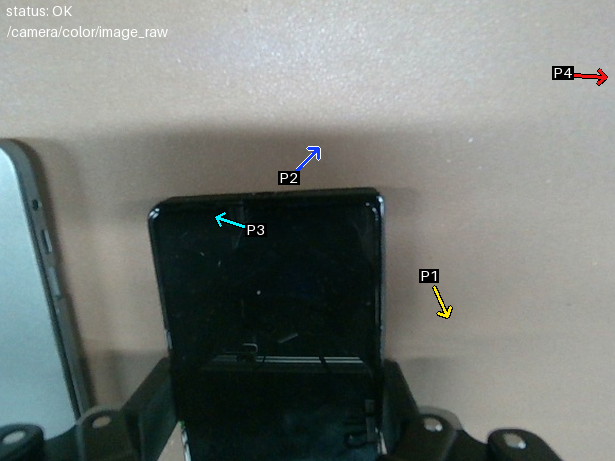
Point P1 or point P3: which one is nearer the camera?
Point P3.
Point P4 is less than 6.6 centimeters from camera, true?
No.
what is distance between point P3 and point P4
12.4 centimeters.
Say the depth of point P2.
12.9 centimeters.
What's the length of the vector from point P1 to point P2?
7.3 centimeters.
